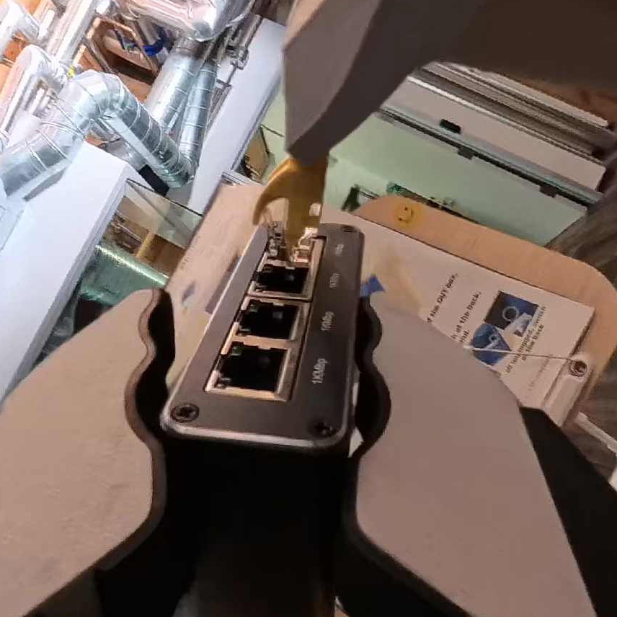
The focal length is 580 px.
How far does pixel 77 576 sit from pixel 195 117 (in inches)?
155.55

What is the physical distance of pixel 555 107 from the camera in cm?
464.4

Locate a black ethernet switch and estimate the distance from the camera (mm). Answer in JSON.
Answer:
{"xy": [268, 363], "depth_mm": 99}

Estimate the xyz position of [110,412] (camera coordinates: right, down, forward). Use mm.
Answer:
(-32, 17, 88)

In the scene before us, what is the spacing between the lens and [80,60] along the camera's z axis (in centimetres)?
345.3

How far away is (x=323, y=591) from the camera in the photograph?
9.7 centimetres

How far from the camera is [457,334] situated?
46.2cm

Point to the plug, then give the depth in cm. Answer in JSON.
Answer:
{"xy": [294, 195], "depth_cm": 12.3}

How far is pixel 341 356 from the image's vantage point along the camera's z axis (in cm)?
9.9

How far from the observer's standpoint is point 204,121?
3.805m

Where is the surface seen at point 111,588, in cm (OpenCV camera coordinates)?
(-2.3, 3.3, 6.5)

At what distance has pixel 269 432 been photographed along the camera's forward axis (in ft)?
0.272

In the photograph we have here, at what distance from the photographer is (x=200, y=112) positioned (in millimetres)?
3776
